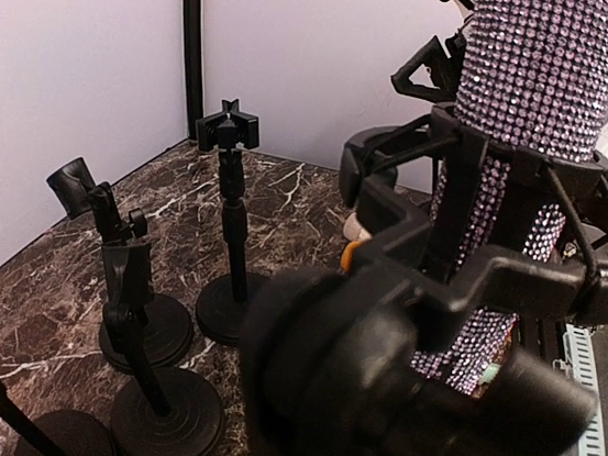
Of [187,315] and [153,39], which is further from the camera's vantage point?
[153,39]

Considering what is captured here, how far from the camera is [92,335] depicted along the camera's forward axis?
38.3 cm

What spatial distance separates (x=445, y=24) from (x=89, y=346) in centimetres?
73.4

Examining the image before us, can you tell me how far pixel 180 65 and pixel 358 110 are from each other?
0.421 metres

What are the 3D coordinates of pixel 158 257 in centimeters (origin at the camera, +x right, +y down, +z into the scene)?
(-20.4, 4.2, 50.4)

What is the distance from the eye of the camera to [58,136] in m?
0.537

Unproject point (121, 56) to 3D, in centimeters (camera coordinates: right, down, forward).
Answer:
(-35.0, -32.5, 61.2)

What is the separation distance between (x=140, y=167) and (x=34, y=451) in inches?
23.21

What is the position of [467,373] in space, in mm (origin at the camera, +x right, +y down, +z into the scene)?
(58, 51, 118)

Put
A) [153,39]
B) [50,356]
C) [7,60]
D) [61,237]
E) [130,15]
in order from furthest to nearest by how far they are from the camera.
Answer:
[153,39] → [130,15] → [61,237] → [7,60] → [50,356]

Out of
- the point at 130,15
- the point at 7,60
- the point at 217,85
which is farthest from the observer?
the point at 217,85

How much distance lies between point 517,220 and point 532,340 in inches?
16.67

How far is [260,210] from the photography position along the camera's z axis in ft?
2.012

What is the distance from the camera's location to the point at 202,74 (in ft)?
2.710

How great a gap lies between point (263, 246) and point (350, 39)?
0.433 metres

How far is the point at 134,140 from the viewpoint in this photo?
720mm

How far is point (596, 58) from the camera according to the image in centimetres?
5.8

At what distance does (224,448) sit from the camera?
0.237 ft

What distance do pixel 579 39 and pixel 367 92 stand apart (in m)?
0.688

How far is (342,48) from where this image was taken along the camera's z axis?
0.675m

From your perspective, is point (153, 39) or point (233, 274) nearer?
point (233, 274)

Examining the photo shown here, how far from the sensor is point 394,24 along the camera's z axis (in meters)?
0.611
